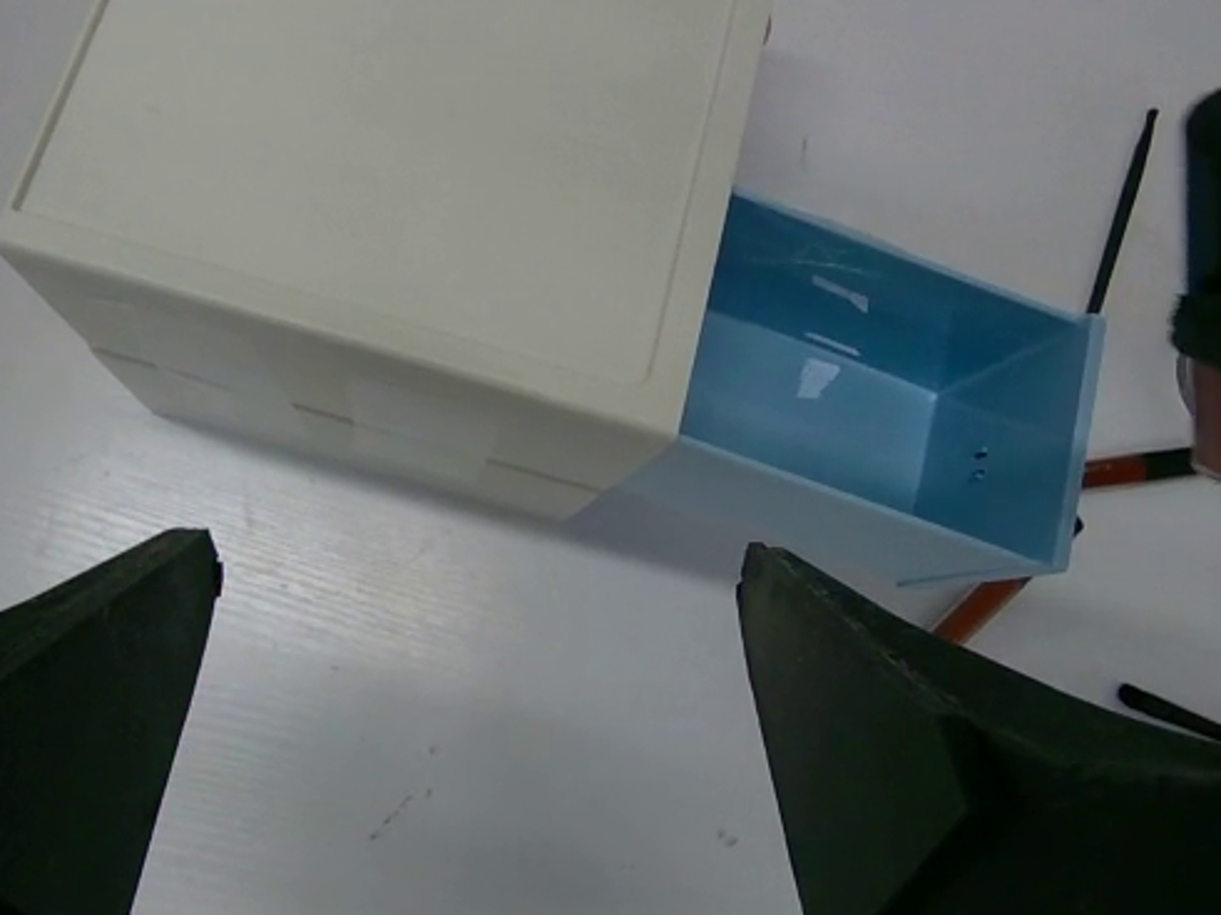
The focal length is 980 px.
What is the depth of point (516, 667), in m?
0.377
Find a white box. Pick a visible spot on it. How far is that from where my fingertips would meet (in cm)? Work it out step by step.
Where the fingertips would meet: pixel (470, 561), depth ≈ 14.9 cm
White box: pixel (374, 195), depth ≈ 23.9 cm
Forward = object depth - fingertip depth = 23.9 - 14.9 = 9.0 cm
Right of the fingertips ≈ -2.7 cm
Down from the fingertips ≈ -7.9 cm
Distance = √(forward² + right² + down²) = √(9.0² + (-2.7)² + (-7.9)²) = 12.3 cm
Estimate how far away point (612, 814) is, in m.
0.370
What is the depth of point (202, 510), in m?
0.375
